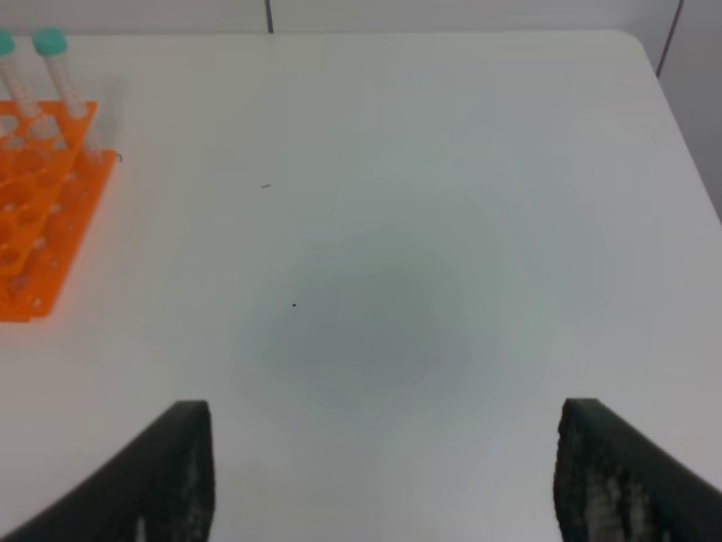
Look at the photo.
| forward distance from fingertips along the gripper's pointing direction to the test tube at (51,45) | 15.2 in. |
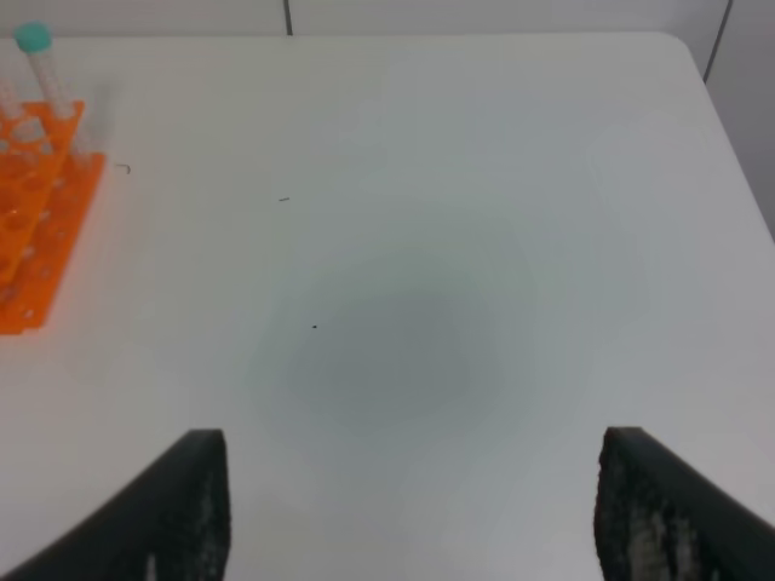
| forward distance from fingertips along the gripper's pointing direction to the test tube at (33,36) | 14.2 in. |
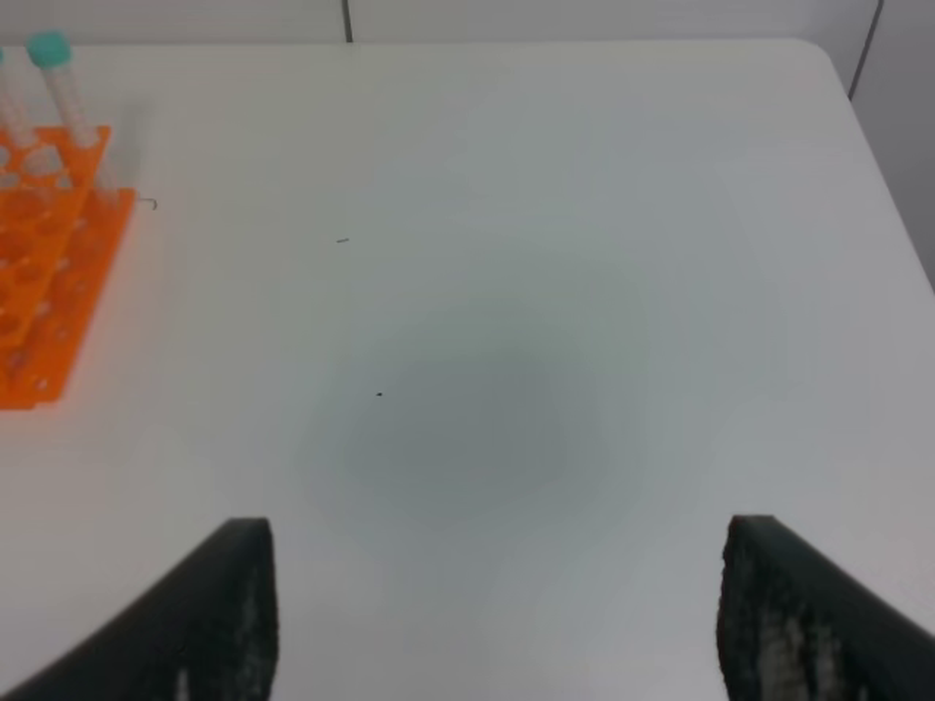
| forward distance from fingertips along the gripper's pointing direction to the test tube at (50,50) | 15.0 in. |
